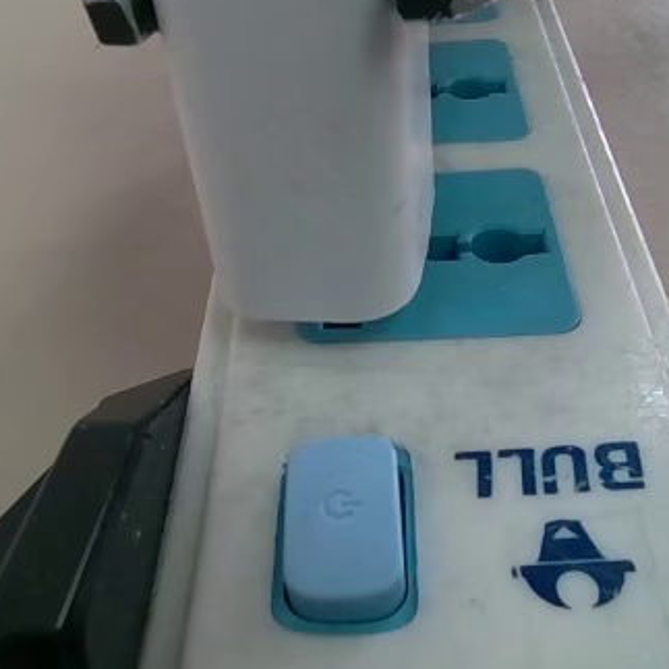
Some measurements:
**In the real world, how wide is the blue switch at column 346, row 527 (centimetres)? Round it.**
1 centimetre.

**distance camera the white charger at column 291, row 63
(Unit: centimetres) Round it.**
7 centimetres.

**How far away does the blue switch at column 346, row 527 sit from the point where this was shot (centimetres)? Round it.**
7 centimetres.

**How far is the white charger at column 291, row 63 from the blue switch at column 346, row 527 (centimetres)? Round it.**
4 centimetres.

